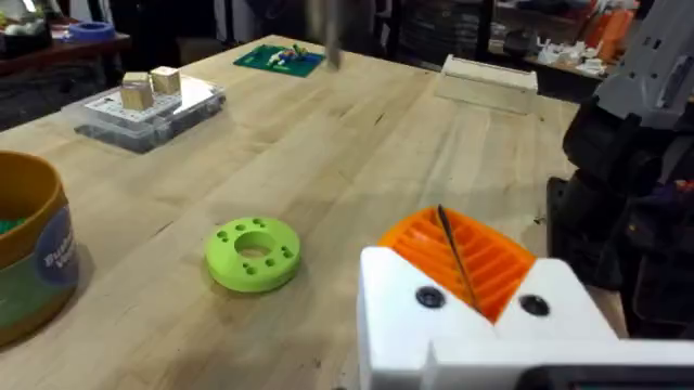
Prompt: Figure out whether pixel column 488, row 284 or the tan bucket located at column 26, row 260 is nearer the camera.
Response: Pixel column 488, row 284

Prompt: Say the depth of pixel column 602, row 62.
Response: 202.9 cm

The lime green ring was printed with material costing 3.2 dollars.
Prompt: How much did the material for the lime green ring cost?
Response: The material for the lime green ring cost 3.2 dollars.

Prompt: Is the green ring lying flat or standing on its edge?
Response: Lying flat

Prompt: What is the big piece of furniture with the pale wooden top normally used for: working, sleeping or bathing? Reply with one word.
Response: Working

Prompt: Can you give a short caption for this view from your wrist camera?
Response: Green ring on a wooden workbench

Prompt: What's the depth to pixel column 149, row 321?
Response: 32.2 cm

